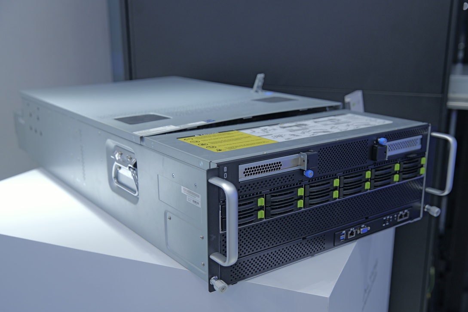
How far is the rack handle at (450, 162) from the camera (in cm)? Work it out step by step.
Opposite edges: (444, 133), (438, 195)
Real size: about 11.0 cm
Size in pixels = sqrt((444 - 438)^2 + (195 - 133)^2) = 62 px
Focal length: about 540 px
Distance = focal length * real size / size in pixels = 540 * 11.0 / 62 = 95.8 cm
